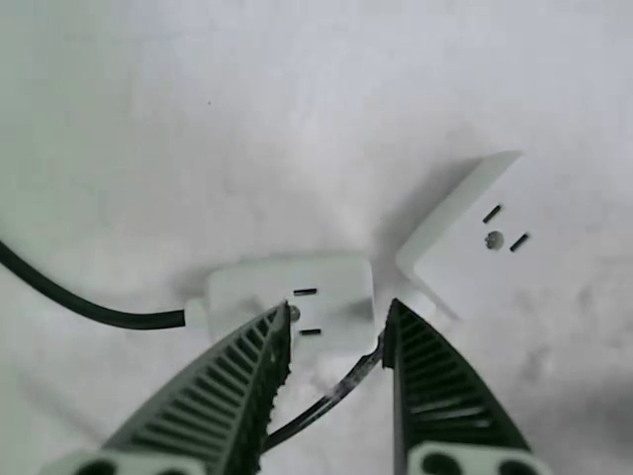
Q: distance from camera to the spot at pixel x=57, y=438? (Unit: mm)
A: 147 millimeters
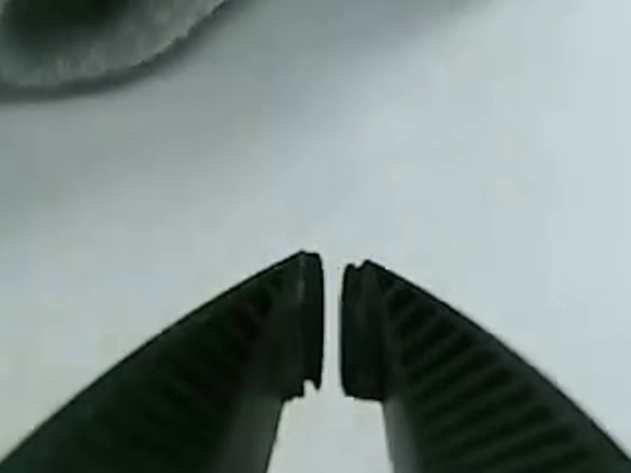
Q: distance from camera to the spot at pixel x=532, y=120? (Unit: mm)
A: 359 millimeters
